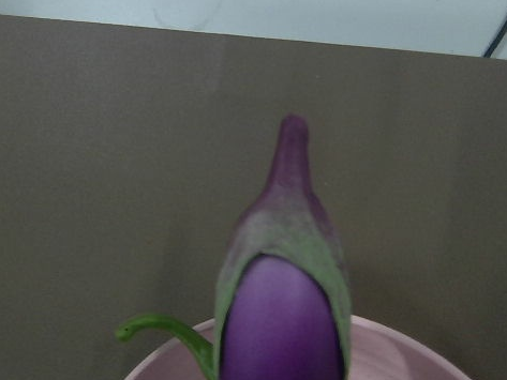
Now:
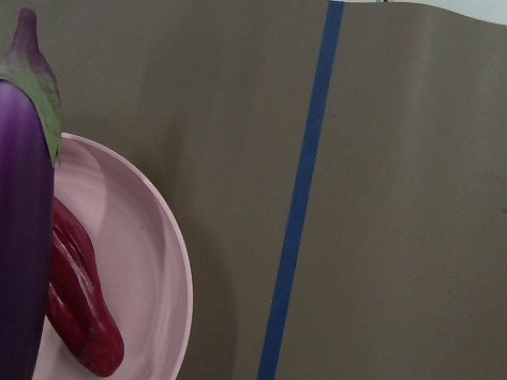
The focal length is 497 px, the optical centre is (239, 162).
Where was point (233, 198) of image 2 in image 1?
out of view
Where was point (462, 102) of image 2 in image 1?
out of view
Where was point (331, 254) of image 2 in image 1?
out of view
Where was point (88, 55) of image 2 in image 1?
[341, 175]
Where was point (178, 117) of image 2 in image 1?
[492, 273]
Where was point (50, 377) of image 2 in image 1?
out of view
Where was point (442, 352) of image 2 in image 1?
out of view
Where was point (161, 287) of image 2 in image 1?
out of view
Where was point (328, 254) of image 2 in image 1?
out of view
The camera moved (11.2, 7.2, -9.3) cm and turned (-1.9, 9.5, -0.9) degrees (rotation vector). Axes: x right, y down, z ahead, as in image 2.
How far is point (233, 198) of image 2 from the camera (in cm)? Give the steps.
Same point in image 1: out of view, so can't triangulate
Estimated depth ≈ 31.3 cm
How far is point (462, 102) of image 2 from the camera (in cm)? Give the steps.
Same point in image 1: out of view, so can't triangulate
Estimated depth ≈ 30.8 cm
